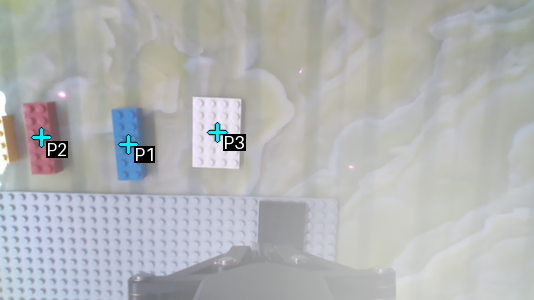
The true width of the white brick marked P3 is 3.4 cm.
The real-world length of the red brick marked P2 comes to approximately 4.6 cm.
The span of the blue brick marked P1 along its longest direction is 4.7 cm.
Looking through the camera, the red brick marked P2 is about 24.6 cm away.
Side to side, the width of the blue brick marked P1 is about 1.8 cm.
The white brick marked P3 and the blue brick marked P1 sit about 5.8 cm from each other.
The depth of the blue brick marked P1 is 24.6 cm.
